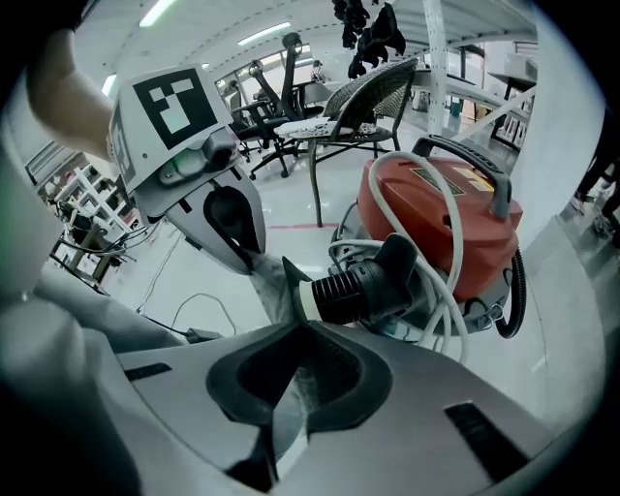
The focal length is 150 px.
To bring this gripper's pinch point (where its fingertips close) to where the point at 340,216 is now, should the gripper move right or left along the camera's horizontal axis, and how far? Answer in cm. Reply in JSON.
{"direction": "right", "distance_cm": 17.4}

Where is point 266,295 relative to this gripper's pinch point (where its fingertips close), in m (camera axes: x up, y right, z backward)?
(0.003, -0.037, -0.042)

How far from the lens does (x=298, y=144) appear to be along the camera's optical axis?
141.6cm

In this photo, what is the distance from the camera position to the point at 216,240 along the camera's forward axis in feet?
0.42

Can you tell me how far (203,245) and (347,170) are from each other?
1150 mm

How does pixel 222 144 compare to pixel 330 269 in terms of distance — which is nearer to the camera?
pixel 222 144

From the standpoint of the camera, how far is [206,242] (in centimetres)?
12.1

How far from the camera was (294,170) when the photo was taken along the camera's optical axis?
1192mm

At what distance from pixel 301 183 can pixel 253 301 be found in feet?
2.83

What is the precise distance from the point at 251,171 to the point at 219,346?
4.915 feet

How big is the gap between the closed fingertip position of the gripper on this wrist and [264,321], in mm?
485

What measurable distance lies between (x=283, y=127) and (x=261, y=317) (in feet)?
2.45

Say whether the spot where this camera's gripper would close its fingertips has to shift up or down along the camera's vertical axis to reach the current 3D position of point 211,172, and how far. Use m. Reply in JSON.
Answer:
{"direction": "up", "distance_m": 0.128}

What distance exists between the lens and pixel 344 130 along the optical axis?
1.236ft

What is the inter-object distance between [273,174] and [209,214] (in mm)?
1300

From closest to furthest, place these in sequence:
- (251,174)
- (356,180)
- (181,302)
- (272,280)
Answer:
(272,280) → (181,302) → (356,180) → (251,174)

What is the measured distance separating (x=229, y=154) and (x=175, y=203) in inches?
2.60

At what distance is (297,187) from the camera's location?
3.303 ft

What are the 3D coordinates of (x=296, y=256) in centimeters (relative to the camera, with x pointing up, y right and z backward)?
(-3.4, -5.2, -65.3)

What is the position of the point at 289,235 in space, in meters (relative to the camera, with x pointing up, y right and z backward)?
(0.065, -0.098, -0.737)

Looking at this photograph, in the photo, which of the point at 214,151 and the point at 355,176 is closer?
the point at 214,151

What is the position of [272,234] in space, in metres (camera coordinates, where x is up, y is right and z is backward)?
(0.074, -0.192, -0.768)

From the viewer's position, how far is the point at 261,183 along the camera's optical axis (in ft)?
3.89

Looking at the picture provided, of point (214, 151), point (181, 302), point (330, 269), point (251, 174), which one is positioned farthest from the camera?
point (251, 174)

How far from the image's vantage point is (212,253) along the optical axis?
12.7 centimetres

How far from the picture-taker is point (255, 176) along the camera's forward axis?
50.26 inches

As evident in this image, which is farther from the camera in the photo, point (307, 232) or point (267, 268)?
point (307, 232)
